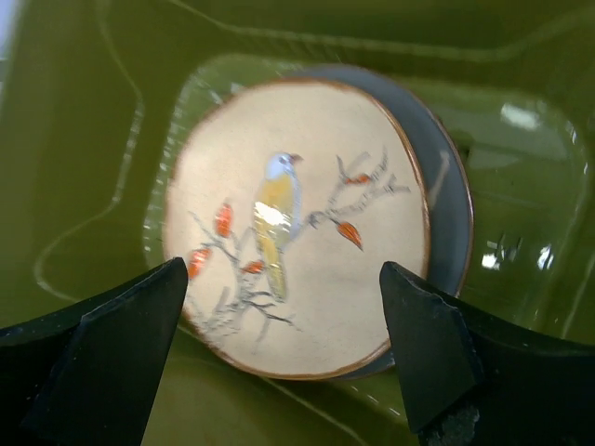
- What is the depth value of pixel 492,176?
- Estimated at 0.243 m.
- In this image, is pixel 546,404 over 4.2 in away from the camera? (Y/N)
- N.
